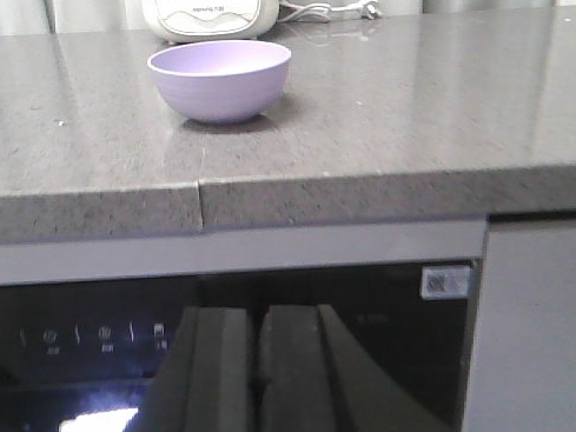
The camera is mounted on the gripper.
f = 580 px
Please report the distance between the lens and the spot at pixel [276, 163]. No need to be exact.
18 in.
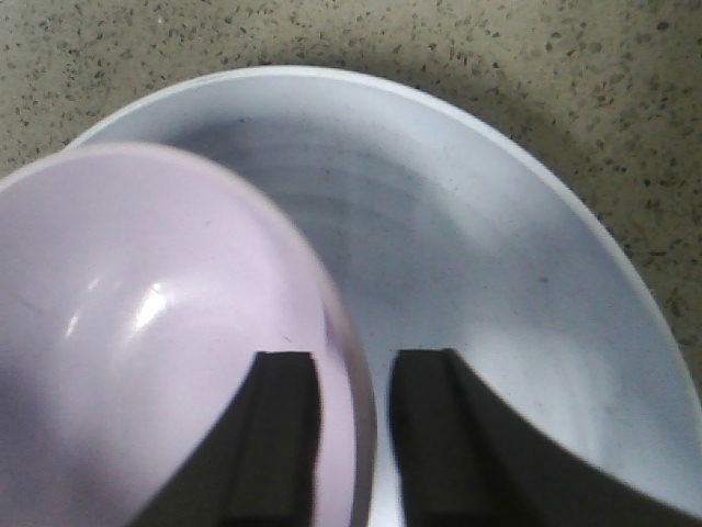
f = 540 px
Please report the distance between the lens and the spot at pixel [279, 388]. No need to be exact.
4 in.
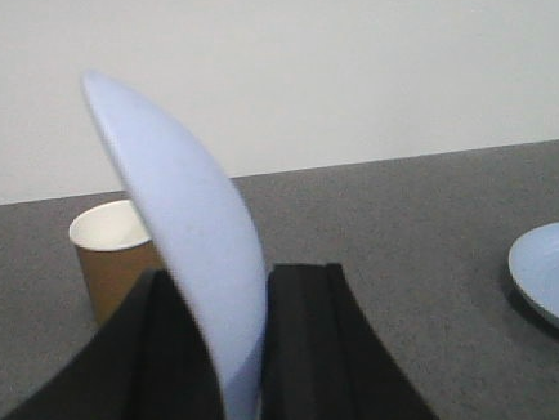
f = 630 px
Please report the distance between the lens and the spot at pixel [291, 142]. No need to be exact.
38 in.
